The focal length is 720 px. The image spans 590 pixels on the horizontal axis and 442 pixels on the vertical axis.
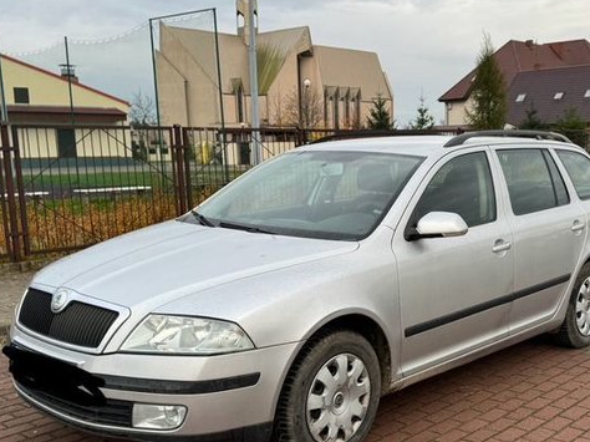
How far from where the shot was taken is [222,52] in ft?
171

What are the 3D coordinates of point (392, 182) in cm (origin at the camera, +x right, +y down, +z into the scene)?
(60, -23, 438)

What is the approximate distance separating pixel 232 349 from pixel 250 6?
16478 mm

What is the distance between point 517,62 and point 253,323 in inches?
2652

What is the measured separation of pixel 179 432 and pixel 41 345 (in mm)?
895

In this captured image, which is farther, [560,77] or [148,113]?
[560,77]

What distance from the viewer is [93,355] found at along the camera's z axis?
336 cm

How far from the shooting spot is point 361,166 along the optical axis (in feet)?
15.4

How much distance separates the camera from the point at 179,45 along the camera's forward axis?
41201 millimetres

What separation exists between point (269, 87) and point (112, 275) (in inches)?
2347

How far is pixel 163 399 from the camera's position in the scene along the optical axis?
10.6 ft

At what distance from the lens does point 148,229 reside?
4783 millimetres

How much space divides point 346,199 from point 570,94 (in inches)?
2121

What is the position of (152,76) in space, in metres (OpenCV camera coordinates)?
(-6.82, -6.93, 35.75)

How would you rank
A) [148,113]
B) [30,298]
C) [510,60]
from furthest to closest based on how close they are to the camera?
[510,60], [148,113], [30,298]

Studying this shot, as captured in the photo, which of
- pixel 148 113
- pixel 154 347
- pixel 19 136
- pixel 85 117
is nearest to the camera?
pixel 154 347

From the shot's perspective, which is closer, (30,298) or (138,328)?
(138,328)

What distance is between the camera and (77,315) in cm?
355

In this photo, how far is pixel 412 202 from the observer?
13.8 ft

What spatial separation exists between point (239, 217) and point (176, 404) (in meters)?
1.66

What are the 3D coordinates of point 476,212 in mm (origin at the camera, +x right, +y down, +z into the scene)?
(1169, -57, 4603)

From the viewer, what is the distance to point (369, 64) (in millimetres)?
73222

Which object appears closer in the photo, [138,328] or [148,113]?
[138,328]
